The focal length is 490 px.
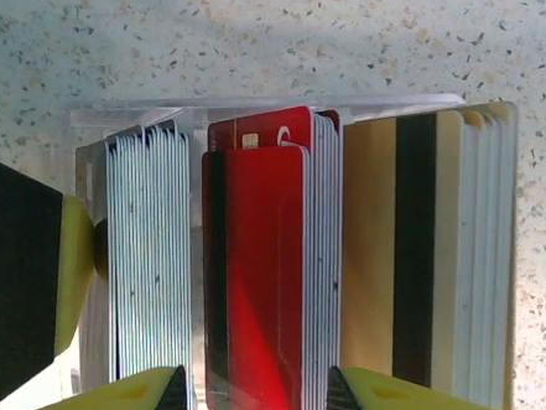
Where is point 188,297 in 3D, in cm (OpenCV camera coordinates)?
(-2.1, 2.3, 12.1)

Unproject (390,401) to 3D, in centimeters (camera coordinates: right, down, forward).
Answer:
(1.8, 3.0, 7.5)

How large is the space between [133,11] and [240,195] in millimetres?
86

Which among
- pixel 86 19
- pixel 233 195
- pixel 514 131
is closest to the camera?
pixel 514 131

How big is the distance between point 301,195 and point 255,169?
1.9 cm

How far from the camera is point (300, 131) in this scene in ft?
0.365

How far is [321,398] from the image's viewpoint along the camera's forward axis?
11.3 cm

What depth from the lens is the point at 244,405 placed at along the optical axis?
0.130 meters

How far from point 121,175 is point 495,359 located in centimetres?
9.4

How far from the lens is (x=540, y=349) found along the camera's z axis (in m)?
0.194

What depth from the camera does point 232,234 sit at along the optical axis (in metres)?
0.132

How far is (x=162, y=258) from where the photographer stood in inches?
4.67

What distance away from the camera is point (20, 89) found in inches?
6.48

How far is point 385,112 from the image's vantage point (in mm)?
180

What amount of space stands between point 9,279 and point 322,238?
0.065 m

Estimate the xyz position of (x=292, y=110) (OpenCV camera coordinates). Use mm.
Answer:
(4, -22, 114)

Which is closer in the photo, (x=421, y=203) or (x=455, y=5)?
(x=421, y=203)

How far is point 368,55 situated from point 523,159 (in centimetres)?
7.1

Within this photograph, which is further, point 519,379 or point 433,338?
point 519,379

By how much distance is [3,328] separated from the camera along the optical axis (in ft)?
0.293

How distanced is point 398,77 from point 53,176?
0.129 metres

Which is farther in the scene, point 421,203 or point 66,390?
point 66,390

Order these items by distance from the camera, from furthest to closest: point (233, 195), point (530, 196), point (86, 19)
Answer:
point (530, 196) > point (86, 19) > point (233, 195)
